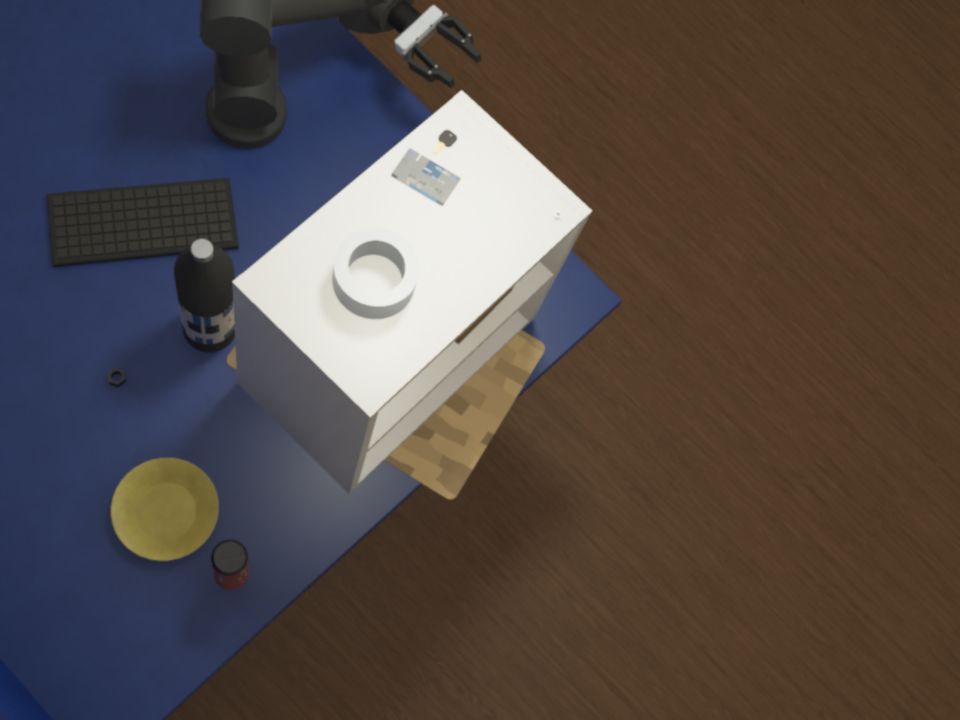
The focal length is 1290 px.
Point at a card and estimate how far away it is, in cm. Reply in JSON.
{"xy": [425, 177], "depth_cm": 180.2}
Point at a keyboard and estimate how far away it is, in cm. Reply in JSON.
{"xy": [140, 221], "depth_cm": 214.3}
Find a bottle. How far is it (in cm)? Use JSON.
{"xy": [205, 296], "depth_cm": 188.5}
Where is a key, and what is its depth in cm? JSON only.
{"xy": [445, 140], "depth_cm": 182.5}
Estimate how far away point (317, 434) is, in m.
1.940
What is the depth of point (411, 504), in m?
2.866
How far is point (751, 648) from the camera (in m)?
2.879
